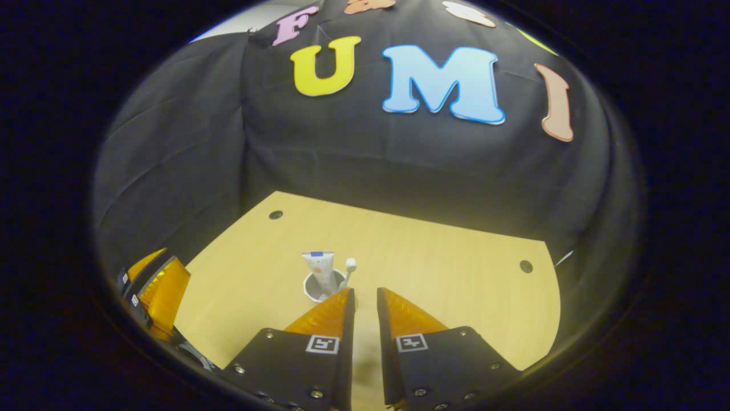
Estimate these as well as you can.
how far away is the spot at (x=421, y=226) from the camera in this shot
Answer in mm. 580 millimetres, roughly.
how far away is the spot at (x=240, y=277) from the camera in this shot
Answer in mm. 396 millimetres, roughly.
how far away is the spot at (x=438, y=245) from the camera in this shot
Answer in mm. 503 millimetres, roughly.
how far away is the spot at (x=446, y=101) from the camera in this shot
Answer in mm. 381 millimetres, roughly.
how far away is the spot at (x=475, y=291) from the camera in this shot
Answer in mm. 355 millimetres, roughly.
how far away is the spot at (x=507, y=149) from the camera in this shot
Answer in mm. 373 millimetres, roughly.
